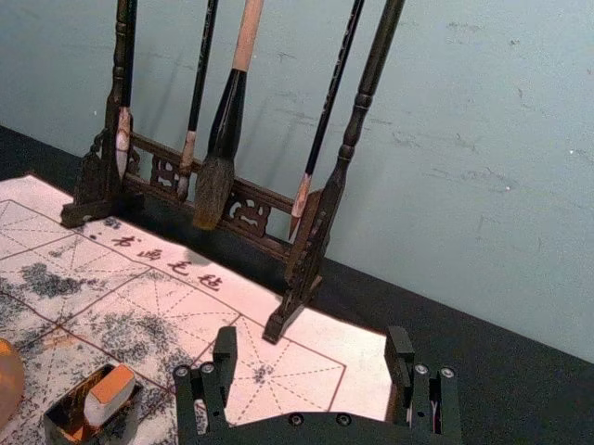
Given the spot at (320, 257) and the spot at (506, 332), the farther one from the lens is the spot at (506, 332).
The spot at (146, 305) appears at a camera distance of 30.6 cm.
In this image, the depth of the spot at (494, 96) is roughly 35.5 cm.
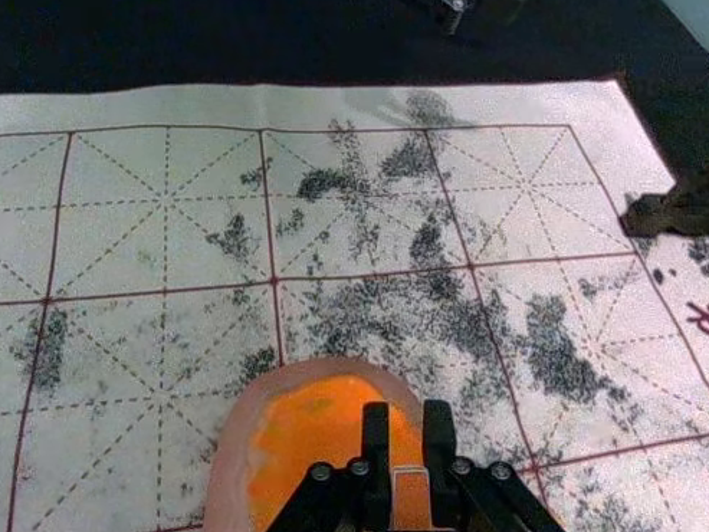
Given the spot at (212, 414) and the spot at (321, 179), the farther one from the lens is the spot at (321, 179).
The spot at (308, 5) appears at a camera distance of 39.0 cm.
In this image, the depth of the spot at (331, 492) is roughly 14.0 cm.
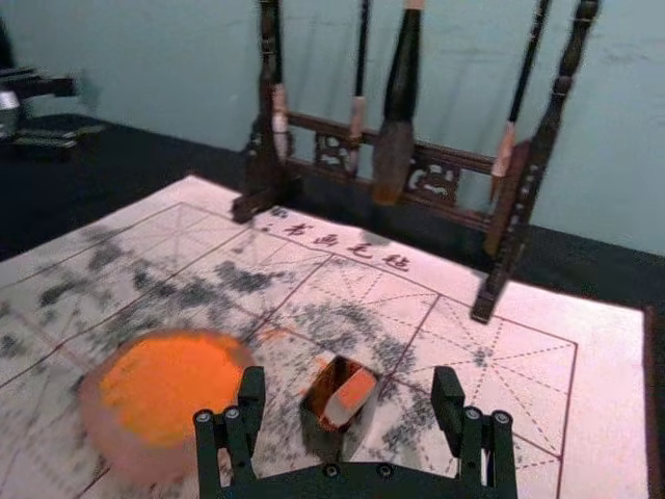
Given the spot at (299, 374) and the spot at (194, 136), the farther one from the lens is the spot at (194, 136).
The spot at (623, 329) appears at a camera distance of 29.8 cm.
In this image, the depth of the spot at (132, 101) is roughly 65.8 cm.
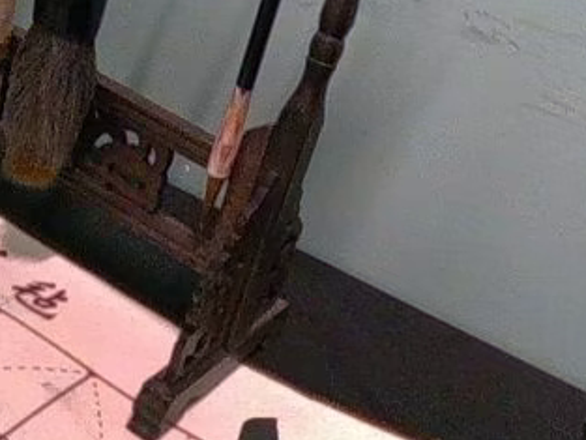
Given the spot at (133, 29) and the spot at (519, 240), the farther one from the lens is the spot at (133, 29).
The spot at (571, 130) appears at a camera distance of 36.6 cm.
In this image, the depth of the spot at (92, 289) is roughly 36.9 cm.
